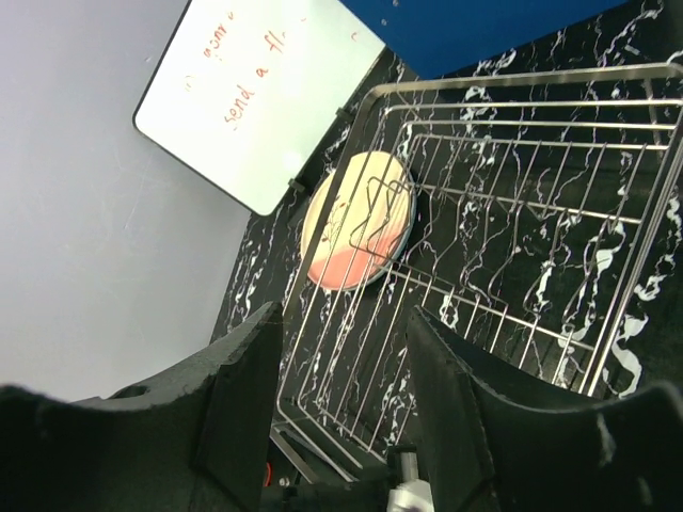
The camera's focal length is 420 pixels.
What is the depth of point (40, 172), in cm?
66.1
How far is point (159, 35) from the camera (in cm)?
75.0
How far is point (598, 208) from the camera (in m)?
0.375
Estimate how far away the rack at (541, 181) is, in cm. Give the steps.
True size ≈ 30.4 cm
Opposite edges: (324, 206), (626, 312)
Size in the image = √((626 − 324)² + (312 − 206)²) = 320 px
Depth = focal length × true size ÷ size in the image = 420 × 30.4 ÷ 320 = 39.9 cm
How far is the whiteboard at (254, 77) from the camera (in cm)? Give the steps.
True size ≈ 28.9 cm
Opposite edges: (177, 25), (328, 128)
Size in the image = √((328 − 177)² + (128 − 25)²) = 183 px
Depth = focal length × true size ÷ size in the image = 420 × 28.9 ÷ 183 = 66.3 cm
